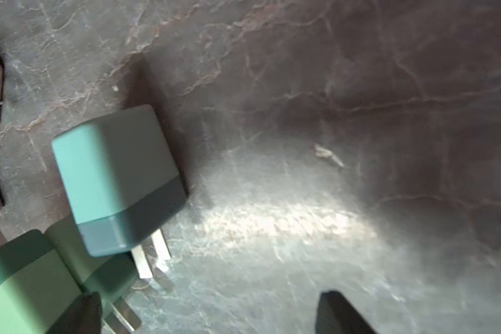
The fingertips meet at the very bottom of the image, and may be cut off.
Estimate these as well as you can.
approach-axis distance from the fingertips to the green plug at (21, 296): 1.4 inches
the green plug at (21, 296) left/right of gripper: left
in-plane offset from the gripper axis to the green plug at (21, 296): 3.0 inches to the left, 1.5 inches down
